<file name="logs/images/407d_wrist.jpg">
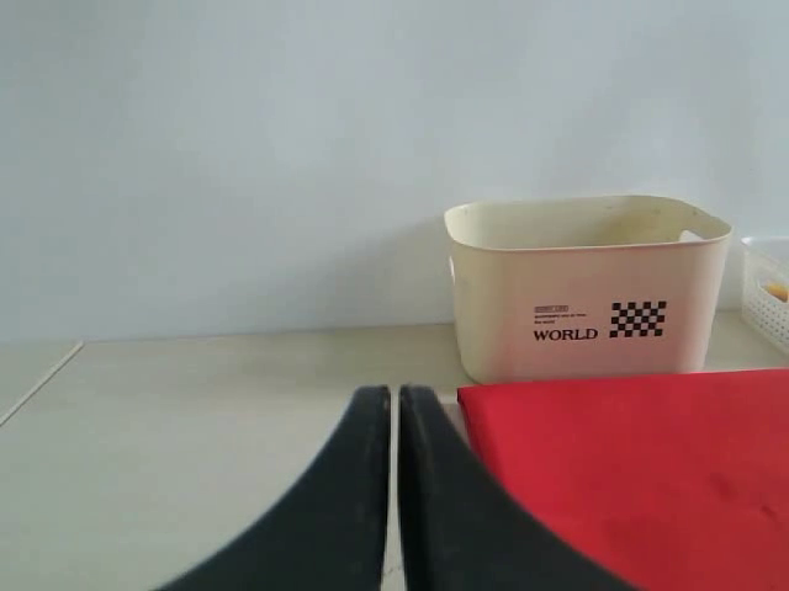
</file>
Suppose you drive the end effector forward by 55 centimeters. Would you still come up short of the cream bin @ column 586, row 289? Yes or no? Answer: No
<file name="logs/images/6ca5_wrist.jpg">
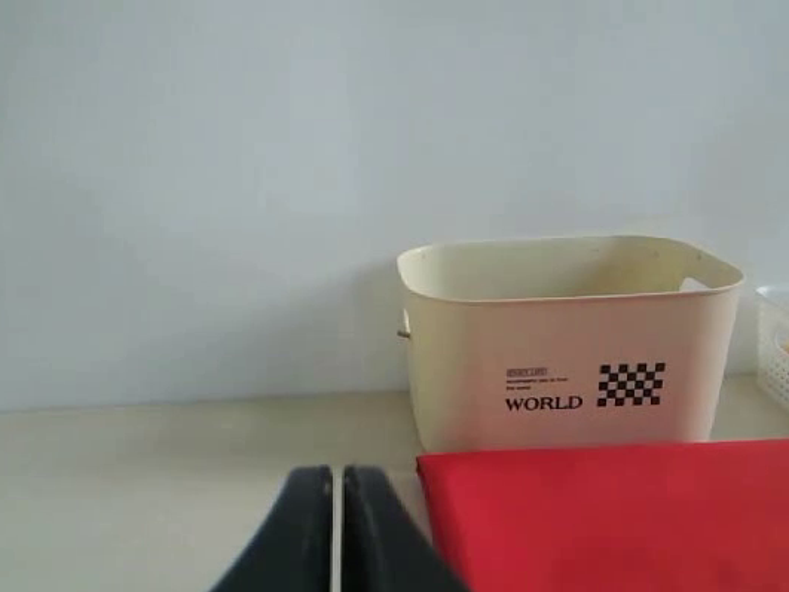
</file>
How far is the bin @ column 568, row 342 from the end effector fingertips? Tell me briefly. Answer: Approximately 44.2 centimeters.
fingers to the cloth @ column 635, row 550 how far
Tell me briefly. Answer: approx 38.6 centimeters
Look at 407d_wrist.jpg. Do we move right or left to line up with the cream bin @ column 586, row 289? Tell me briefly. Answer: right
